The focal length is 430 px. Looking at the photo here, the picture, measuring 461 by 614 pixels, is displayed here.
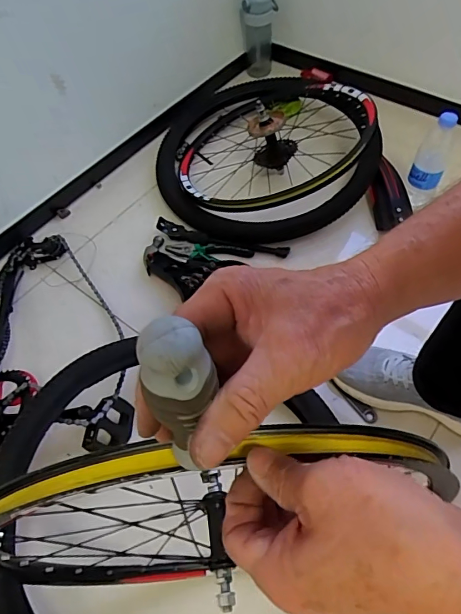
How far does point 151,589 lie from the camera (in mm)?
590

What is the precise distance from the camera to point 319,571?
7.12 inches

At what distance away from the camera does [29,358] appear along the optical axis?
0.823 m

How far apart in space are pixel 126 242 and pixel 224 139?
1.186ft

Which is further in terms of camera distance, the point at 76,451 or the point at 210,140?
the point at 210,140

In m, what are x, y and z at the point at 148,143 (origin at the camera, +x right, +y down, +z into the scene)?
(-0.208, -0.412, 1.087)

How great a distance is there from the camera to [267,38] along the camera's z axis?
1.249m

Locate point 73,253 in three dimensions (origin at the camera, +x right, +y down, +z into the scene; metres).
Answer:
(-0.333, -0.113, 0.916)

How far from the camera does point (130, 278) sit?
896 mm

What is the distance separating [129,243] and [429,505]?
0.841 meters

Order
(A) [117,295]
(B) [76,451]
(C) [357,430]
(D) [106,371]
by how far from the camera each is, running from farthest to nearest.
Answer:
(A) [117,295] > (B) [76,451] > (D) [106,371] > (C) [357,430]

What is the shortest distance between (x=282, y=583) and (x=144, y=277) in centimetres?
76.1

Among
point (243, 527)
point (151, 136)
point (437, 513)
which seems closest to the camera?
point (437, 513)

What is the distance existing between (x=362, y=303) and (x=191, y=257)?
71.3 centimetres

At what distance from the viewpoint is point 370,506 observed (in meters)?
0.183

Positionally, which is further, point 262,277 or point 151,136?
point 151,136

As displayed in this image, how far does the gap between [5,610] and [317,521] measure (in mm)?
524

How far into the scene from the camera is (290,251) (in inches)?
36.11

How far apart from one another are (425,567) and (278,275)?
5.51 inches

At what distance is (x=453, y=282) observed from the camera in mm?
248

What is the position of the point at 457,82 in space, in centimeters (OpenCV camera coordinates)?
(54.4, -53.7, 103.2)

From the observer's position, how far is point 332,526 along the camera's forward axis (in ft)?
0.607

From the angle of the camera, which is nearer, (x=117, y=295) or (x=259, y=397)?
(x=259, y=397)
